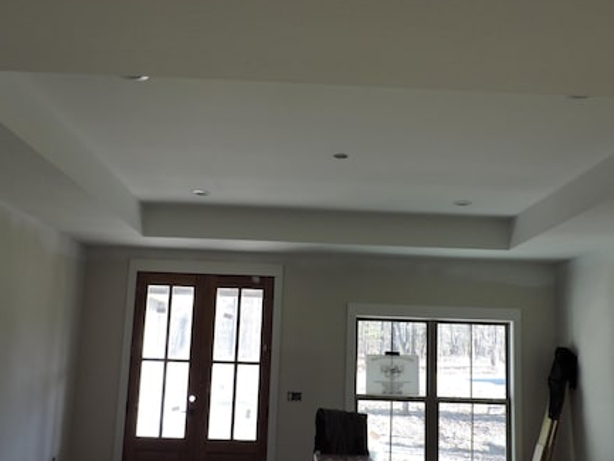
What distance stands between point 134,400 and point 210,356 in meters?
0.93

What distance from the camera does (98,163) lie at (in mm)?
4944

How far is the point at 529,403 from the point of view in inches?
272

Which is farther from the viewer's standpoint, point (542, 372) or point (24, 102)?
point (542, 372)

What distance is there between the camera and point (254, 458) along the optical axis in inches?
266

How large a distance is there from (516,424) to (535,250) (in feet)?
6.43

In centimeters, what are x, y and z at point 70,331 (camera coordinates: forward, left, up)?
(668, 245, -104)

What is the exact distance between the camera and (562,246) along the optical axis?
6.06 meters

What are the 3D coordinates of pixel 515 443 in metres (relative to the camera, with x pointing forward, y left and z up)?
(6.81, -2.23, -2.28)

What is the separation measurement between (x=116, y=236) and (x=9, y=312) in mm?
1409

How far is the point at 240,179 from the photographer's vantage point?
5345 millimetres

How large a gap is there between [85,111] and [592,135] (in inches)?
122

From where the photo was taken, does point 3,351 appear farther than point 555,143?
Yes

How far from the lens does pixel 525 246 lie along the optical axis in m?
6.13

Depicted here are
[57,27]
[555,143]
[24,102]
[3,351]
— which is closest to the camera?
[57,27]

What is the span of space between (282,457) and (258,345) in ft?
3.93

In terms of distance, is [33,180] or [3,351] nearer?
[33,180]

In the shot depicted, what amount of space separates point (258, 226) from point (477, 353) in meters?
2.85

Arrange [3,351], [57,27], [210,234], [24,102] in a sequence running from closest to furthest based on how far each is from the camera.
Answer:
[57,27] < [24,102] < [3,351] < [210,234]

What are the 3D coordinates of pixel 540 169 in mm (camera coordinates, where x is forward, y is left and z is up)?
(4768, -1726, 448)

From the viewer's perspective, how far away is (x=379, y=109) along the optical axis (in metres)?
3.78

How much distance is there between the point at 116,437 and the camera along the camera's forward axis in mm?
6765

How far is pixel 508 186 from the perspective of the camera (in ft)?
17.3
